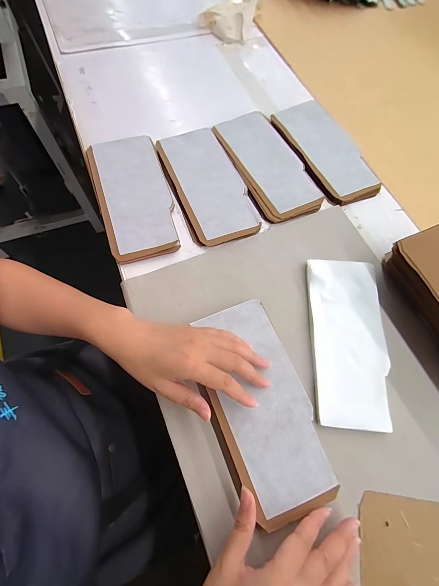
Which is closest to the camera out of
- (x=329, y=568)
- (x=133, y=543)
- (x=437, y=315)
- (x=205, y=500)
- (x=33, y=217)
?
(x=329, y=568)

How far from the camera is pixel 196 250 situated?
1.327ft

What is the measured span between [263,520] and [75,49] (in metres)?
0.85

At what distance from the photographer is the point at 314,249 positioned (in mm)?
411

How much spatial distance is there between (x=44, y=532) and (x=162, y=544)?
0.23 m

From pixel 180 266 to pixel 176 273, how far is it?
1.2 centimetres

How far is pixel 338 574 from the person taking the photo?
24.5 centimetres

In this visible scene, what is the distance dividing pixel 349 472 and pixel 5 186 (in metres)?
1.44

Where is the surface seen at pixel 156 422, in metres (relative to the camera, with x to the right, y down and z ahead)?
(-0.106, 0.217, 0.466)

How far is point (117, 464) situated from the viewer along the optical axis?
1.201 feet

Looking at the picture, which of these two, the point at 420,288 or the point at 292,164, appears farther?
the point at 292,164

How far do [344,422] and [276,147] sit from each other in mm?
435

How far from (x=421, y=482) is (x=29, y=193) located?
55.12 inches

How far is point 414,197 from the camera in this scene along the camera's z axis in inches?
18.69

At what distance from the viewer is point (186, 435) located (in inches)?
12.33

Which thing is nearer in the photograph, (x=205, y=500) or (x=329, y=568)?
(x=329, y=568)

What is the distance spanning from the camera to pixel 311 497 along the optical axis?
280 millimetres

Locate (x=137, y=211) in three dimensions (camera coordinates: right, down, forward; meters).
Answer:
(-0.122, -0.121, 0.411)

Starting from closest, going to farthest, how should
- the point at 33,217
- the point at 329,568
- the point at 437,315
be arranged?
1. the point at 329,568
2. the point at 437,315
3. the point at 33,217

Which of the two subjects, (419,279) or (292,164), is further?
(292,164)

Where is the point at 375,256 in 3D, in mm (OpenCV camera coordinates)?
(237, -55, 419)

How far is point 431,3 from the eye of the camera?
71.1cm

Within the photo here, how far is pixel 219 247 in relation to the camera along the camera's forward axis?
40.6cm
